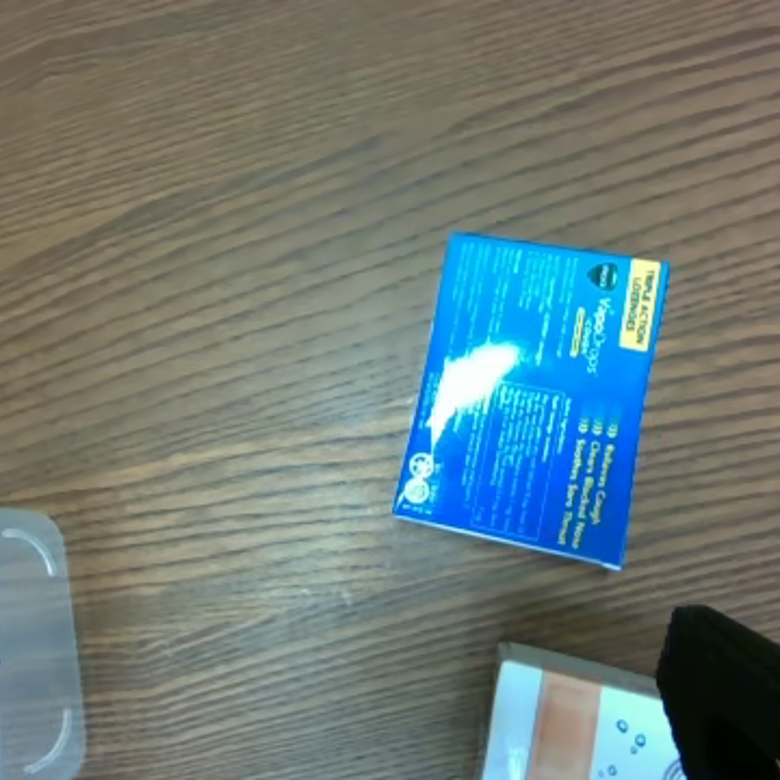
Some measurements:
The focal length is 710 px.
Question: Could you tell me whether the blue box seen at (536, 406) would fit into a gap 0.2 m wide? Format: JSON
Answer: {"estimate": true}

